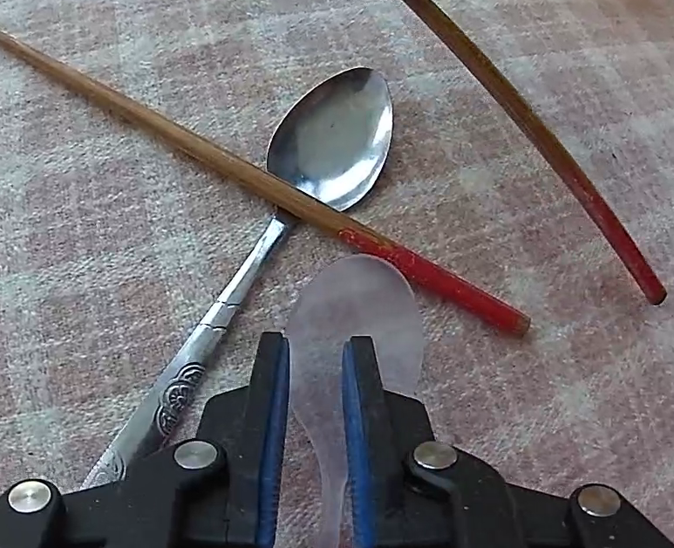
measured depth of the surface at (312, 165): 15.9 cm
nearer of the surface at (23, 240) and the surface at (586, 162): the surface at (23, 240)
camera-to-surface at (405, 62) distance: 18.5 cm
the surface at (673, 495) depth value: 14.4 cm
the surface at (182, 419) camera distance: 13.0 cm
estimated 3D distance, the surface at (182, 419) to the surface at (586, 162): 16.4 cm
